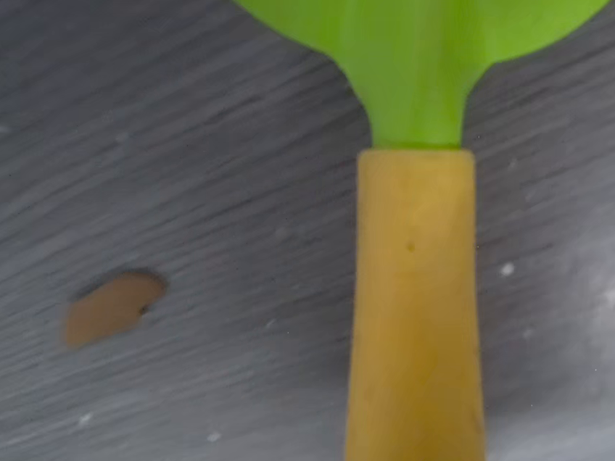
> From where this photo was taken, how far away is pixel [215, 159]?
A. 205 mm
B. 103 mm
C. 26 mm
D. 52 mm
B
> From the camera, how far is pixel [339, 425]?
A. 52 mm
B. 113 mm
B
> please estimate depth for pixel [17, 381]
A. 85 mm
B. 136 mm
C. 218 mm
B
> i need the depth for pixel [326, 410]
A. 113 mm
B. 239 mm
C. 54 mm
A
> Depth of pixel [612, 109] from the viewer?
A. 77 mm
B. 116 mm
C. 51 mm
A
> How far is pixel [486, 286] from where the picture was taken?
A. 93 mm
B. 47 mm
A
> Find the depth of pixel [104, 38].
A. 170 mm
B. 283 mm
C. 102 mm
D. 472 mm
C
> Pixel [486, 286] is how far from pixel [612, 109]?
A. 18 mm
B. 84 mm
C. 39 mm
C
